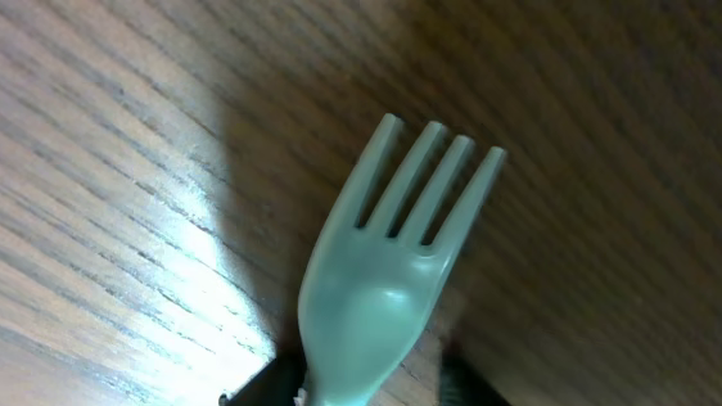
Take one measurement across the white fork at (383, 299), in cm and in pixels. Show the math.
Actual size ≈ 2.5 cm
Opposite edges: (308, 264), (427, 320)
Apparent size = √((427 - 308)² + (320 - 264)²) = 132 px
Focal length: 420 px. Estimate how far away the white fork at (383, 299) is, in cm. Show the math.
Depth = focal length × actual size / apparent size = 420 × 2.5 / 132 = 8.0 cm
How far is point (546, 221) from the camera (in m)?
0.079
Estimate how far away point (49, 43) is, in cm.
6.6
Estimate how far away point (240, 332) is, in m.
0.091
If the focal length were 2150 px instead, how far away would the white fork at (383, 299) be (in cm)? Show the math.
Depth = focal length × actual size / apparent size = 2150 × 2.5 / 132 = 40.7 cm
